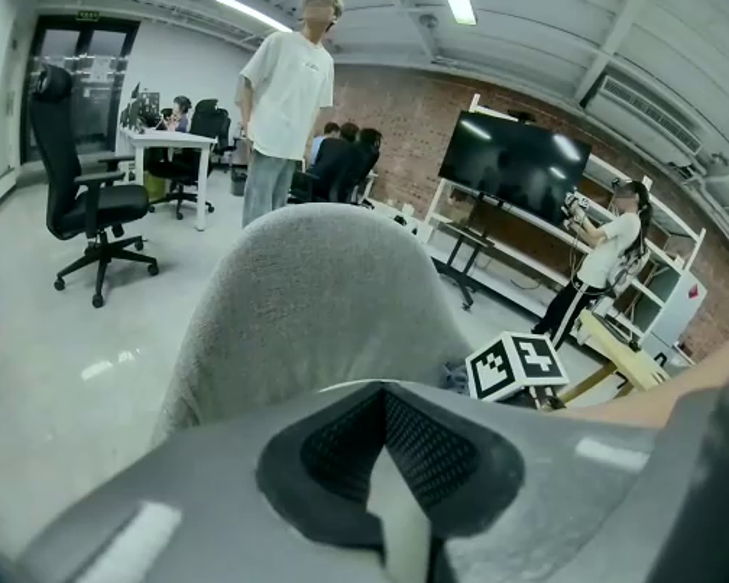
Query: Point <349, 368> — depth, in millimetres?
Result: 328 millimetres
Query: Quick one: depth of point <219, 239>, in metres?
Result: 1.558 metres
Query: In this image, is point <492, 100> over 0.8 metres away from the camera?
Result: yes
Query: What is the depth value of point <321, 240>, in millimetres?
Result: 228 millimetres
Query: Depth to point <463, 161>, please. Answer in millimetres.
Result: 1533 millimetres
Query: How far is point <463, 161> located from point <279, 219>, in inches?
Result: 75.2 inches
